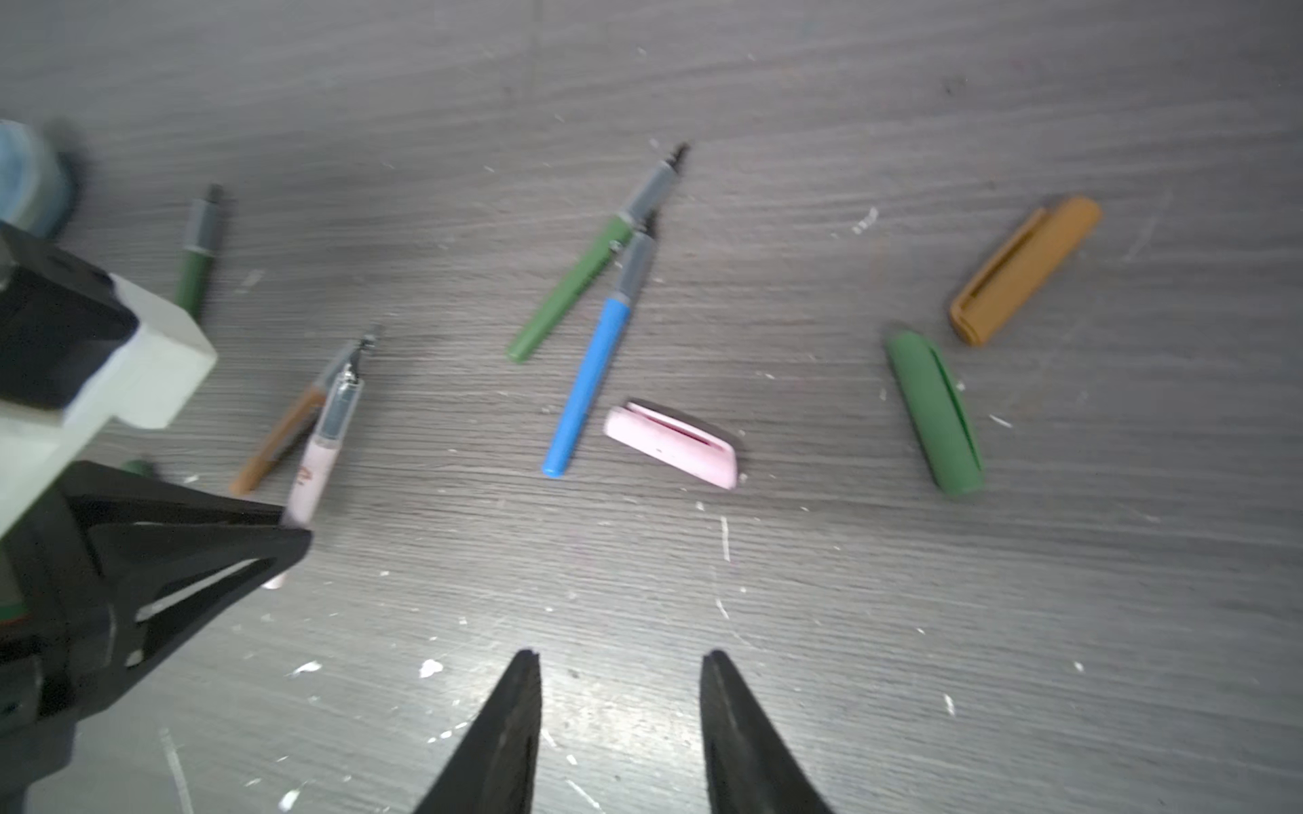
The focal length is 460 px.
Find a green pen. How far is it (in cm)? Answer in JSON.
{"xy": [640, 205], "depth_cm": 21.1}
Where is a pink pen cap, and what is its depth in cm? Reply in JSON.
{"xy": [640, 428], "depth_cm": 19.8}
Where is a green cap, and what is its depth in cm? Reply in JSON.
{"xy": [947, 439], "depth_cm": 16.5}
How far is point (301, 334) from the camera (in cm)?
26.9
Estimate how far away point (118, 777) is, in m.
0.27
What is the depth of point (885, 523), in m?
0.18
